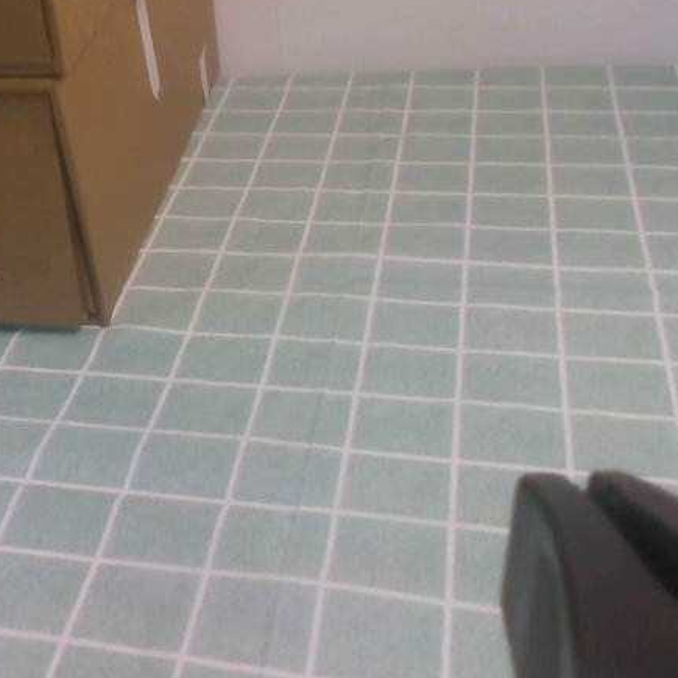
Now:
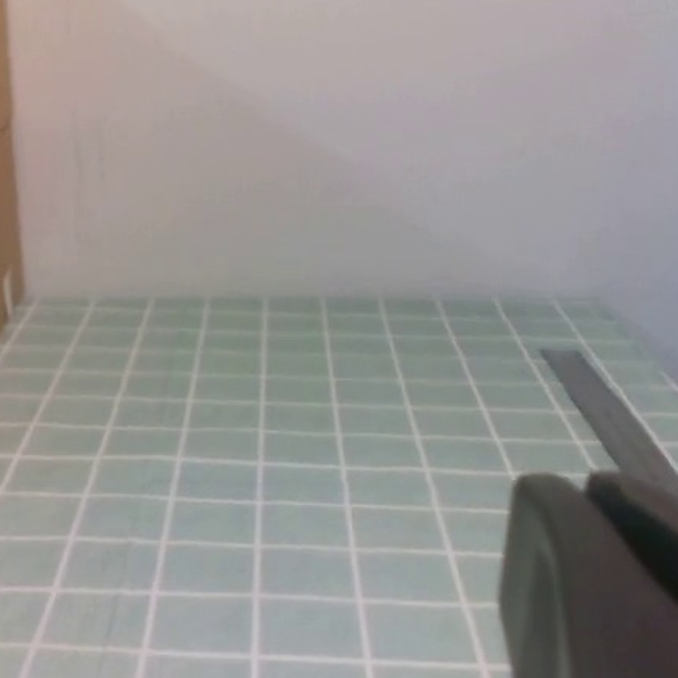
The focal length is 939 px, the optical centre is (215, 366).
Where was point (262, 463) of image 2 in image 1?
[468, 262]
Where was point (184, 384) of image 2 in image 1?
[387, 173]
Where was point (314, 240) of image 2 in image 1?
[537, 1]
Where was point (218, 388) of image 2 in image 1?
[423, 178]
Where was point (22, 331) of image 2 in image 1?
[220, 115]
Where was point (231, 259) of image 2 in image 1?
[441, 26]
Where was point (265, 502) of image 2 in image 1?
[470, 304]
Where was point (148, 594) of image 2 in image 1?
[350, 395]
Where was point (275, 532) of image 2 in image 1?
[479, 336]
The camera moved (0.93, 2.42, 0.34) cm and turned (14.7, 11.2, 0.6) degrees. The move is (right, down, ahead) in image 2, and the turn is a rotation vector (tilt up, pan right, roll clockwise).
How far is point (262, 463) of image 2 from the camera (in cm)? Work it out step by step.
In image 1: (468, 262)
Lens distortion: small
Without the rotation = (468, 262) rotated by (-14.7, -11.2, -0.6) degrees = (279, 503)
Parallax in y = 503 − 463 = 40 px
Pixels from centre = 503 − 366 = 137 px
Depth = (focal length × move down − pixels from centre × move ahead) / parallax = (939 × 2.42 − 137 × 0.34) / 40 = (2272.38 − 46.58) / 40 = 2225.8 / 40 = 55.6 cm
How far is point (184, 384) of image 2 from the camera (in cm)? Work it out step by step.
In image 1: (387, 173)
Lens distortion: small
Without the rotation = (387, 173) rotated by (-14.7, -11.2, -0.6) degrees = (198, 418)
Parallax in y = 418 − 384 = 34 px
Pixels from centre = 418 − 366 = 52 px
Depth = (focal length × move down − pixels from centre × move ahead) / parallax = (939 × 2.42 − 52 × 0.34) / 34 = (2272.38 − 17.68) / 34 = 2254.7 / 34 = 66.3 cm
